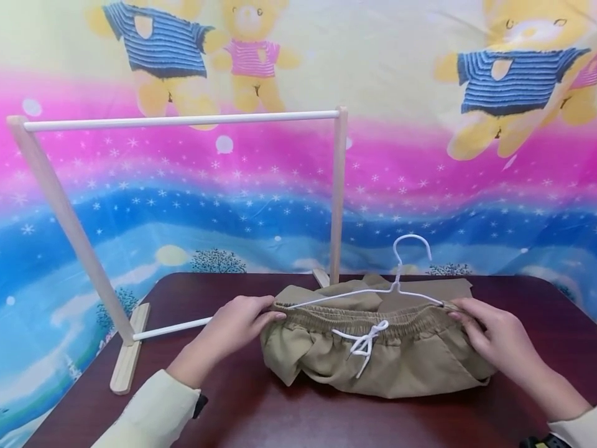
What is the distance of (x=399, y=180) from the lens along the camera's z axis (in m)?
0.568

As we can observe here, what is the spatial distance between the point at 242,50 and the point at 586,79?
0.623 metres

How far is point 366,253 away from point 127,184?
55.9 centimetres

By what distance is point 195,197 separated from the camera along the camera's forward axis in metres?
0.658

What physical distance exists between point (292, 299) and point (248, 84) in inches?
18.67

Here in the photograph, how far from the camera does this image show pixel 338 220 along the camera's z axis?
1.850ft

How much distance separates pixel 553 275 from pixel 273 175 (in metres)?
0.766

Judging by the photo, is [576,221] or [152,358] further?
[576,221]

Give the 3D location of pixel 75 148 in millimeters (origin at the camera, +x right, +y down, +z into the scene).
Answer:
(-383, -145, 527)

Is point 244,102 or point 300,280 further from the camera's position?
point 300,280

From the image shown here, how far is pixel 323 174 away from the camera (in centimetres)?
59.8

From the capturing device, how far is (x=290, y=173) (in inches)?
25.62

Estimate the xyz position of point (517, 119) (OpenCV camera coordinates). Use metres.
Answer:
(0.377, -0.201, 0.483)

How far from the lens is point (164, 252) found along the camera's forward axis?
0.753 metres

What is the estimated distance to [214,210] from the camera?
26.32 inches

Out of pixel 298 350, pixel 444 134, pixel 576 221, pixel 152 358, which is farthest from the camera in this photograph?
pixel 576 221

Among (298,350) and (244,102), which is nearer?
(298,350)

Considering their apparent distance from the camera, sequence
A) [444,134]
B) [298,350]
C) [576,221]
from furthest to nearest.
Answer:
1. [576,221]
2. [444,134]
3. [298,350]

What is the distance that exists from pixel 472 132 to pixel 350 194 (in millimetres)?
249

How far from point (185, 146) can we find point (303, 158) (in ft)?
0.759

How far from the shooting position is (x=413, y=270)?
0.760m

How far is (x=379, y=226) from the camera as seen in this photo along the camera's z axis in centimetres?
64.1

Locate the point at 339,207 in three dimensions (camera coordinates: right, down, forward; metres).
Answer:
(0.078, -0.035, 0.551)
